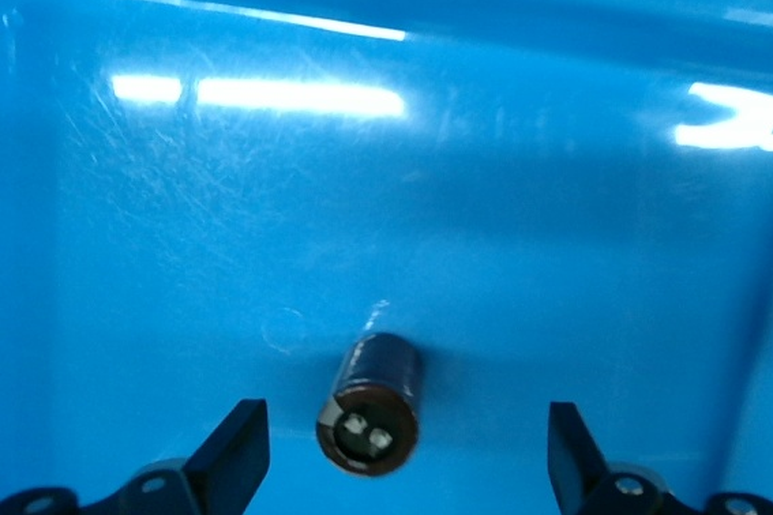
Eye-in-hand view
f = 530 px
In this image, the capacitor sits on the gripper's left.
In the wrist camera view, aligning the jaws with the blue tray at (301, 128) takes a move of 0.04 metres to the left and 0.10 metres up.
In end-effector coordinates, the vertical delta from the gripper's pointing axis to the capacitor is 0.01 metres up.
